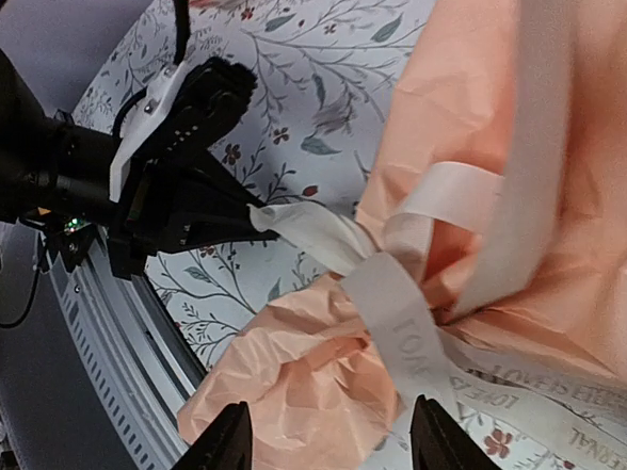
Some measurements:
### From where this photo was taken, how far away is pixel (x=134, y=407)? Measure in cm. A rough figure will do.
28

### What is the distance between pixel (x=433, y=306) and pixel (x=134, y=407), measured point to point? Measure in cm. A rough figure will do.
28

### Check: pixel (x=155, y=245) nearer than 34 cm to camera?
yep

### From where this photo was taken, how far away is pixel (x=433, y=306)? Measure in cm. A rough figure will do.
15

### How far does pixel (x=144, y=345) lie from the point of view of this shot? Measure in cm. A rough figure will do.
29

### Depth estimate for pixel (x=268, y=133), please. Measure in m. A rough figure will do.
0.27

